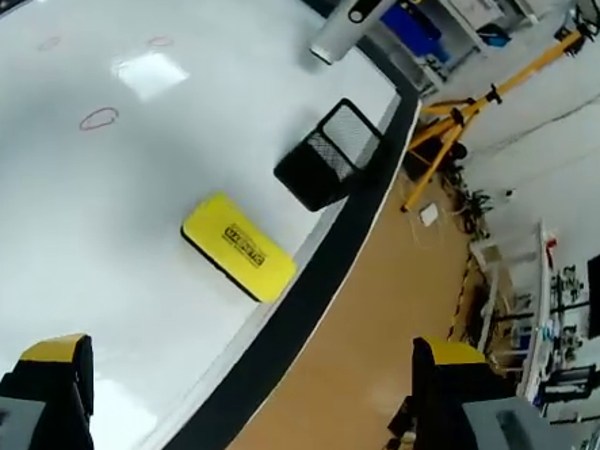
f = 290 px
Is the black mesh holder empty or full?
It looks empty
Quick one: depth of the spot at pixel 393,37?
About 142 cm.
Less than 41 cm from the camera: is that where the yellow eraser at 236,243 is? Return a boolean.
true
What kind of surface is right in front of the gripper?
A glossy white surface with a dark edge, like a whiteboard
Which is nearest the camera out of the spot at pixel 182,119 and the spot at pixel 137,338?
the spot at pixel 137,338
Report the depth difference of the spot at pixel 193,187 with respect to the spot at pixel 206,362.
The spot at pixel 193,187 sits 4 cm further back.
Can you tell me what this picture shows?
A gripper's view of a white surface with a yellow magnetic eraser and a black mesh holder on it, with a cluttered room and a yellow tripod in the background.
